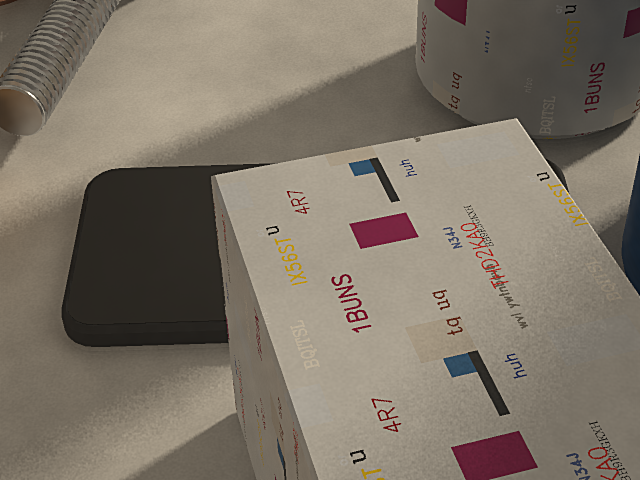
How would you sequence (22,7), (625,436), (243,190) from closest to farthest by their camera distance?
(625,436)
(243,190)
(22,7)

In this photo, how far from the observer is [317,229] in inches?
9.03

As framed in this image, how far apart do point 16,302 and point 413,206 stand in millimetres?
141

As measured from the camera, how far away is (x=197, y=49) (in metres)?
0.421

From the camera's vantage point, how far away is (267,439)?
23.8cm

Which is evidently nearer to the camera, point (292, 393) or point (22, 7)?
point (292, 393)

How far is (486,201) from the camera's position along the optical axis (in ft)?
0.770

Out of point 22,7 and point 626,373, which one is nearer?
point 626,373

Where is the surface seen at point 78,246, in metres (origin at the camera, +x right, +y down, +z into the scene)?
(-0.069, 0.002, 0.331)

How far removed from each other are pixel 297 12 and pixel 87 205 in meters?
0.135

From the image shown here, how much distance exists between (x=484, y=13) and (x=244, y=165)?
0.086m

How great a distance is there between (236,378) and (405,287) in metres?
0.074

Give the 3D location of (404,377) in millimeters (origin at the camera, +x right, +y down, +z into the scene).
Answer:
(15, 24, 200)

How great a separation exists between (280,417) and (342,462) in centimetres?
2.5

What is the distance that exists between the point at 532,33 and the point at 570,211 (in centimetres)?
12.6

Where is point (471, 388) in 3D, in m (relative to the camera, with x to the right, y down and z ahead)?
(0.026, 0.025, 0.198)

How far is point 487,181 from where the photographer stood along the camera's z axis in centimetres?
23.9

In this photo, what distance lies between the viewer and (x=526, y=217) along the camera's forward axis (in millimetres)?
231

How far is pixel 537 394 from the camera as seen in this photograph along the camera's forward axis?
197mm

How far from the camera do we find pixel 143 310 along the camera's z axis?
1.019 feet

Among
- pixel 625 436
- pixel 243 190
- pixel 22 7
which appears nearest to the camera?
pixel 625 436

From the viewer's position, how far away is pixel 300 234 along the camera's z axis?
0.228 metres

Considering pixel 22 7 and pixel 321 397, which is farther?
pixel 22 7
